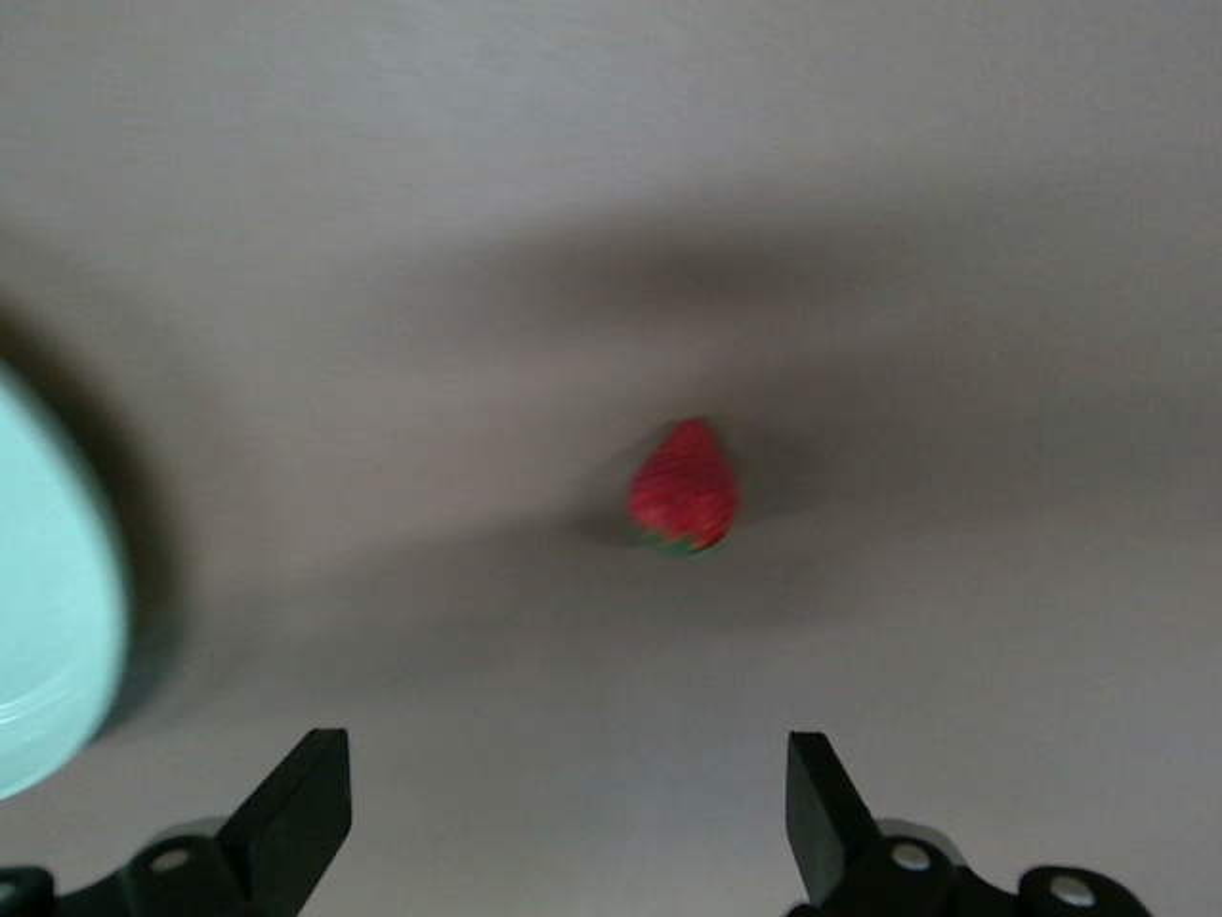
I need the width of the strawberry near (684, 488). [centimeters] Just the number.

3.1

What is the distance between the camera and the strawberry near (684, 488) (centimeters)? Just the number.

21.1

